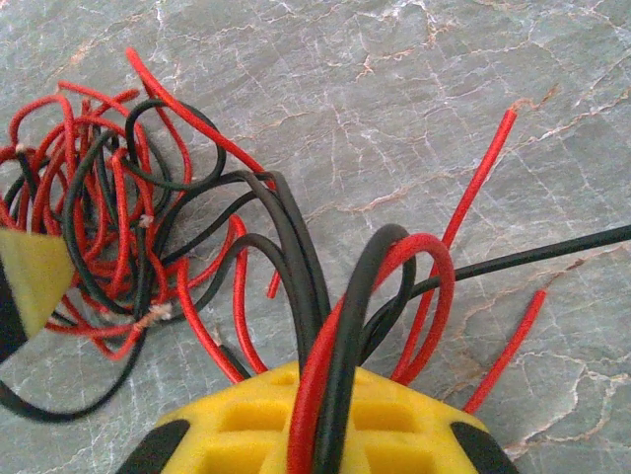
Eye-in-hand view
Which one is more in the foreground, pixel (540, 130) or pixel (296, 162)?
Pixel (540, 130).
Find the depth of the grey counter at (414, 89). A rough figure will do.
17 cm.
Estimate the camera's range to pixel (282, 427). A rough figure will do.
7 cm.
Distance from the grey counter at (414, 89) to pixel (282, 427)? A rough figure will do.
15 cm.
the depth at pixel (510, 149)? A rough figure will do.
15 cm.
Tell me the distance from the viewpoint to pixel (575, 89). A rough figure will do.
15 cm.
